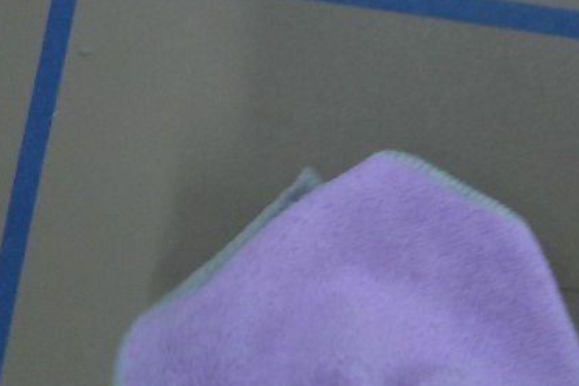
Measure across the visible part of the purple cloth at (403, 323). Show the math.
Real size ≈ 14.5 cm
Opposite edges: (136, 323), (571, 323)
Size in the image = 571 - 136 = 435 px
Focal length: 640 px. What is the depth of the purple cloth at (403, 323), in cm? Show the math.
Distance from the camera = focal length * real size / size in the image = 640 * 14.5 / 435 = 21.3 cm
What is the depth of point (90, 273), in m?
0.242
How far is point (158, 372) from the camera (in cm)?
20.6
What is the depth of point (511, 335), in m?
0.208
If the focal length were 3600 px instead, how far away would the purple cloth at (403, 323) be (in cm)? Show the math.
Distance from the camera = focal length * real size / size in the image = 3600 * 14.5 / 435 = 120.0 cm
